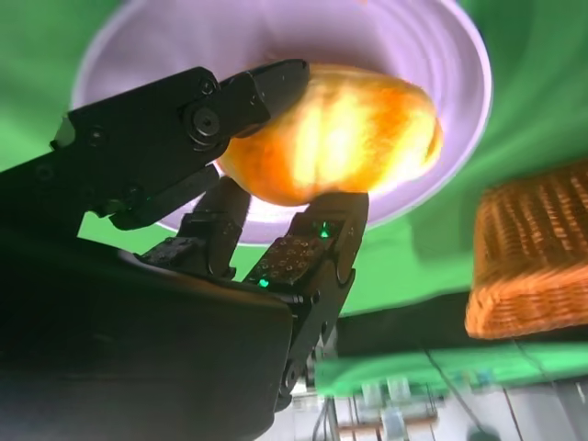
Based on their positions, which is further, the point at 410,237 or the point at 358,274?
the point at 358,274

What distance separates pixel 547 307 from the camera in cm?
34.2

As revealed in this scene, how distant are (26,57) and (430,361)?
80.8cm

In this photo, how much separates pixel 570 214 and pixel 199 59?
243 millimetres

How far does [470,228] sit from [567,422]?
4.659ft

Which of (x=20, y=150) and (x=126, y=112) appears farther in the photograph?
(x=20, y=150)

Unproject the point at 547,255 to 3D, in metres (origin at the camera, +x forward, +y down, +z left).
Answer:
(0.214, 0.022, -0.151)

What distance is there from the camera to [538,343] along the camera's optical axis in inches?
27.40

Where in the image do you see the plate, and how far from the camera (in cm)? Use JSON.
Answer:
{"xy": [185, 38], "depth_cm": 14.6}

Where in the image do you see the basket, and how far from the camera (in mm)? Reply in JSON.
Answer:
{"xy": [533, 258], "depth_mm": 219}

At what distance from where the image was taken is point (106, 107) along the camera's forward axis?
6.7 cm

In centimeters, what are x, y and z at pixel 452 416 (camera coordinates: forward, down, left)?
(158.4, 88.4, -68.9)

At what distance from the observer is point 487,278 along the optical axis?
0.24m

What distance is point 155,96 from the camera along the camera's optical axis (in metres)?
0.07

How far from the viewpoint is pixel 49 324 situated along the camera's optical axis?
0.05 metres

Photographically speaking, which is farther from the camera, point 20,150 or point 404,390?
point 404,390

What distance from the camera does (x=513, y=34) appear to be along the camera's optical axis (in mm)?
162

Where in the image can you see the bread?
[340, 129]

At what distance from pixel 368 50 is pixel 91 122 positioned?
132 mm

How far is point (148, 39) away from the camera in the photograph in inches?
5.66
